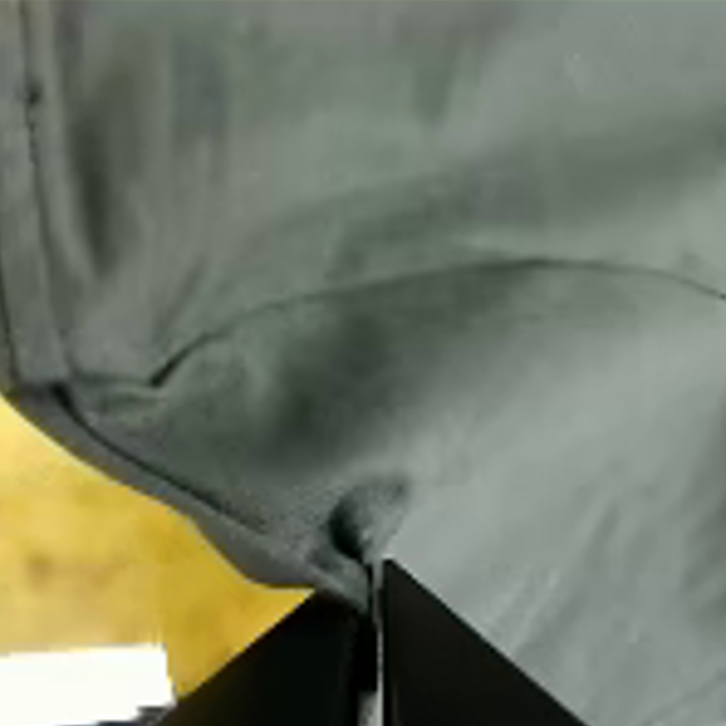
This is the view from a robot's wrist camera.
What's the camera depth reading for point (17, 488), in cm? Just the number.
22.4

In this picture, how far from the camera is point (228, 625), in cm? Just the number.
26.4

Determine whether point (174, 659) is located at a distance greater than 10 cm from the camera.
yes

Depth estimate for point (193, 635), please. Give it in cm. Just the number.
26.0

